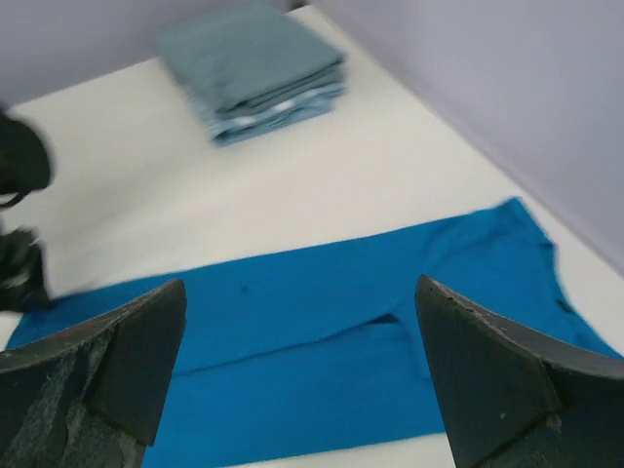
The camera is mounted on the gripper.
Work out which of the spot at pixel x=201, y=54 and the spot at pixel x=408, y=283 is closer to the camera. The spot at pixel x=408, y=283.
What's the camera's distance to the spot at pixel x=439, y=377? (in millimetres) 125 mm.
Which has the larger depth value, the spot at pixel x=189, y=71 or the spot at pixel x=121, y=289? The spot at pixel x=189, y=71.
distance from camera to the spot at pixel x=96, y=49? (in millimetres) 659 mm.
distance from camera to the spot at pixel x=80, y=382? (in millimetres) 78 mm.
How far from the spot at pixel x=408, y=283 is the spot at pixel x=189, y=71? (in millimetres) 435 mm.
